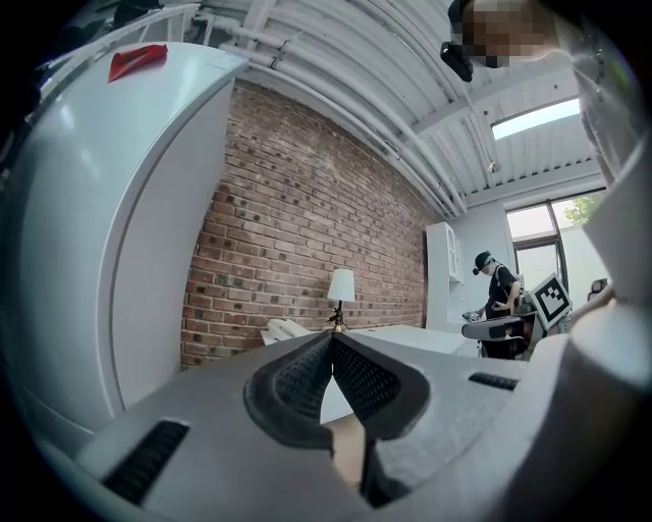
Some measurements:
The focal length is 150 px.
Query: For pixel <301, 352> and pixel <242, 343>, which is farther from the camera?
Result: Pixel <242, 343>.
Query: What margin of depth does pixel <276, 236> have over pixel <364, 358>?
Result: 739 millimeters.
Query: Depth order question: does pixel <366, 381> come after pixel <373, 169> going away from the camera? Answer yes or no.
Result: No.
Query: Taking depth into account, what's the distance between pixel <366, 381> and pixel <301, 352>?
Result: 40 millimeters.
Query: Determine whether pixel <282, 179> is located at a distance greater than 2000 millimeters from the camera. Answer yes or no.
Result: No.
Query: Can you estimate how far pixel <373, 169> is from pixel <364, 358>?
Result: 1680 millimeters.
